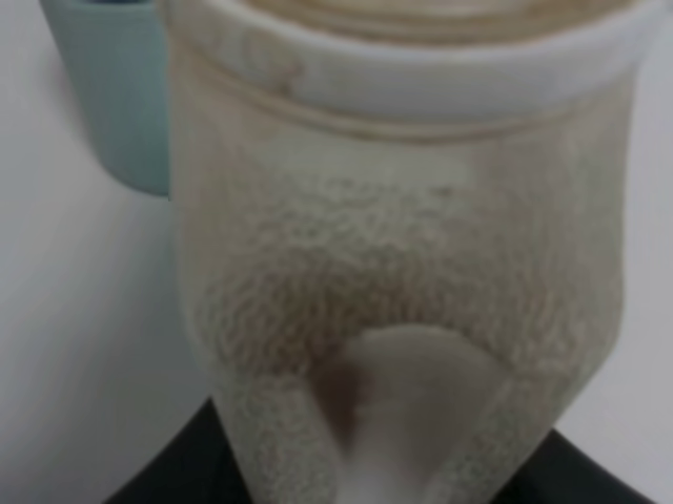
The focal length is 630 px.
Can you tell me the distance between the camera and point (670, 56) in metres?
0.33

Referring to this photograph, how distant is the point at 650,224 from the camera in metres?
0.28

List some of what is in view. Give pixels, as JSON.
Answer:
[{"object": "teal cup", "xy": [110, 95]}]

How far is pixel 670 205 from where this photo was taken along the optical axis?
28.7 centimetres

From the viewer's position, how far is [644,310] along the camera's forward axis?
254 millimetres

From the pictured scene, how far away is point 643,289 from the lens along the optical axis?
26.1 centimetres

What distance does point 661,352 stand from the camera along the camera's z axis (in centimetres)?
24.5
